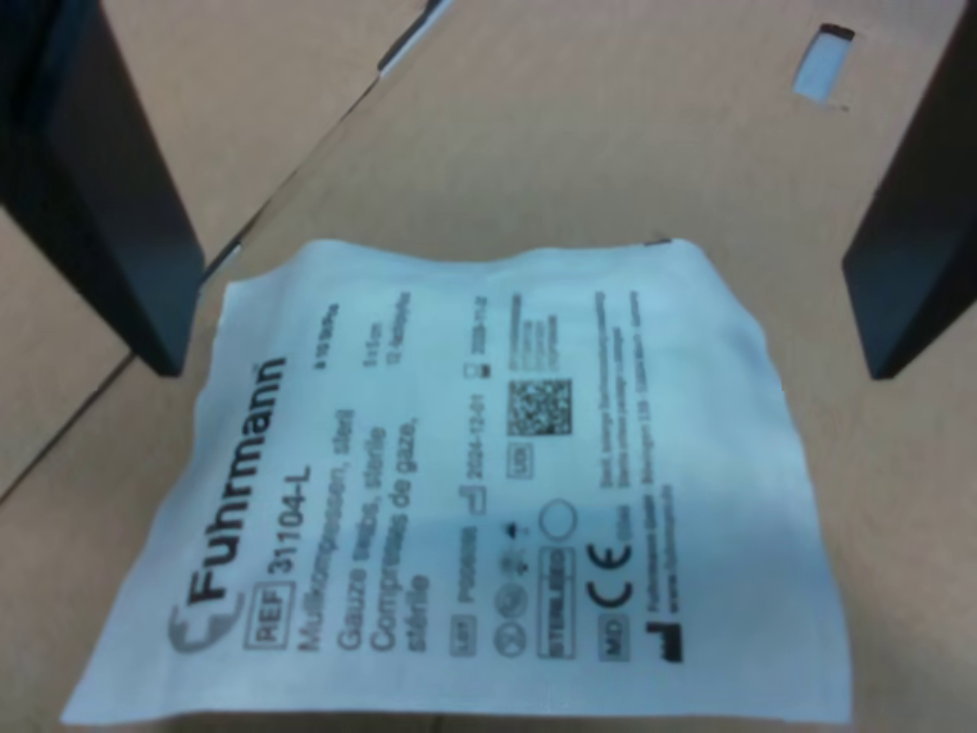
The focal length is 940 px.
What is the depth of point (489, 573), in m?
0.107
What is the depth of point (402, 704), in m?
0.101
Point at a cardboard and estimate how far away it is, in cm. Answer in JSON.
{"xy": [541, 122], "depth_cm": 19.2}
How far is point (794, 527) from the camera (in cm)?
10.8
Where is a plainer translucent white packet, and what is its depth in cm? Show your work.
Location: (510, 484)
Opposite edges: (178, 482), (807, 480)
Size in the image = sqrt((807 - 178)^2 + (482 - 480)^2) = 629 px
True size: about 8.0 cm
Depth = focal length * true size / size in the image = 940 * 8.0 / 629 = 12.0 cm
